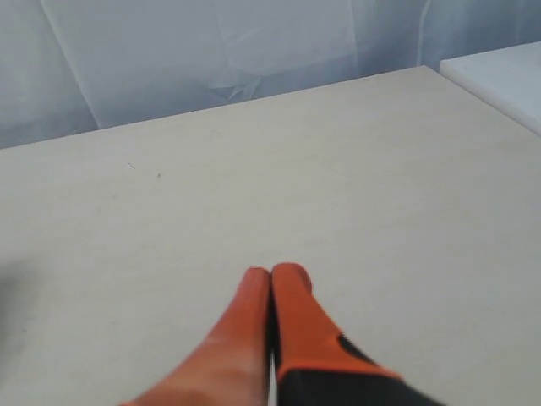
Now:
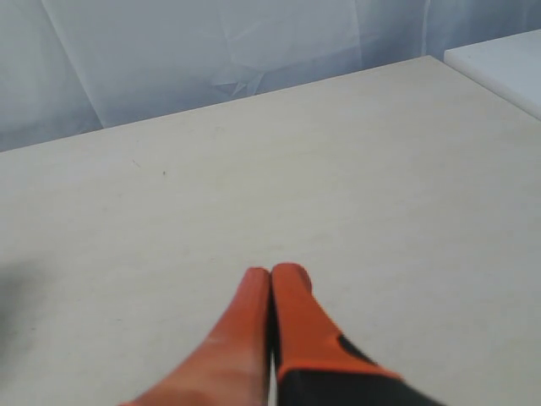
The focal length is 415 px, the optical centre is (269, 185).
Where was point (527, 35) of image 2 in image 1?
[522, 48]
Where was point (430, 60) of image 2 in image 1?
[425, 70]
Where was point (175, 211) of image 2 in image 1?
[170, 214]
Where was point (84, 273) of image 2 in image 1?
[78, 275]
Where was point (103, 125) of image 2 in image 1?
[99, 126]
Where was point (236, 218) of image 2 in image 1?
[231, 222]
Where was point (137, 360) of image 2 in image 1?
[130, 364]
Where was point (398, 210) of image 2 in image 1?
[393, 217]
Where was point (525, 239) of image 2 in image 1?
[517, 249]
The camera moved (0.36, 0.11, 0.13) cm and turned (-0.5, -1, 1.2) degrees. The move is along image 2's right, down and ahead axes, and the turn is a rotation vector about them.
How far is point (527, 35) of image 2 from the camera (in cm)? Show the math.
In image 1: (522, 48)
Lens distortion: small
Corrected for the turn = (522, 48) rotated by (0.5, 1, -1.2) degrees = (530, 37)
Parallax in x = 530 − 527 = 3 px, too small to triangulate
Estimated depth ≈ 65.9 cm
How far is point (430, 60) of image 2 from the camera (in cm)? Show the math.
In image 1: (425, 70)
Lens distortion: small
Corrected for the turn = (425, 70) rotated by (0.5, 1, -1.2) degrees = (431, 62)
Parallax in y = 62 − 60 = 2 px, too small to triangulate
Estimated depth ≈ 68.2 cm
